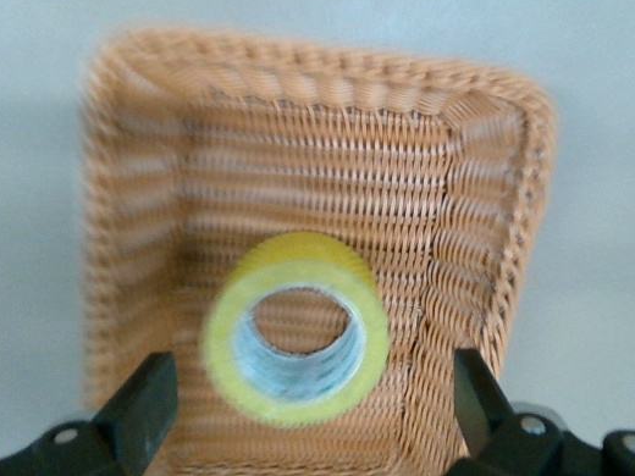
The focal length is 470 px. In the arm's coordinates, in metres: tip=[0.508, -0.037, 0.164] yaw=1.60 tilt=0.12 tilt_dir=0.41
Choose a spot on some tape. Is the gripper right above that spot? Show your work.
Tape: at (299, 256)
Spot straight below the gripper: (316, 222)
Gap right in the image ≈ -0.009 m
Gap up in the image ≈ -0.006 m
Image right, in the arm's axes = (cos(yaw), sin(yaw)) = (cos(1.60), sin(1.60)) = (-0.029, 1.000)
Image up, in the arm's axes = (-sin(yaw), cos(yaw)) = (-1.000, -0.029)
Move = gap right · image right + gap up · image up = -0.009 · (-0.029, 1.000) + (-0.006) · (-1.000, -0.029) = (0.006, -0.009) m
Goal = tip + move = (0.508, -0.037) + (0.006, -0.009) = (0.514, -0.046) m
Length of the move = √(0.006² + (-0.009)²) = 0.011 m
Lined up (within 0.02 m)? 0.011 < 0.02, so yes
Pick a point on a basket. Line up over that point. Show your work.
Basket: at (319, 76)
Spot straight below the gripper: (316, 222)
Gap right in the image ≈ 0.004 m
Gap up in the image ≈ 0.096 m
Image right, in the arm's axes = (cos(yaw), sin(yaw)) = (cos(1.60), sin(1.60)) = (-0.029, 1.000)
Image up, in the arm's axes = (-sin(yaw), cos(yaw)) = (-1.000, -0.029)
Move = gap right · image right + gap up · image up = 0.004 · (-0.029, 1.000) + 0.096 · (-1.000, -0.029) = (-0.096, 0.001) m
Goal = tip + move = (0.508, -0.037) + (-0.096, 0.001) = (0.412, -0.036) m
Length of the move = √((-0.096)² + 0.001²) = 0.096 m
Lined up before the move (within 0.02 m)? 0.096 ≥ 0.02, so no
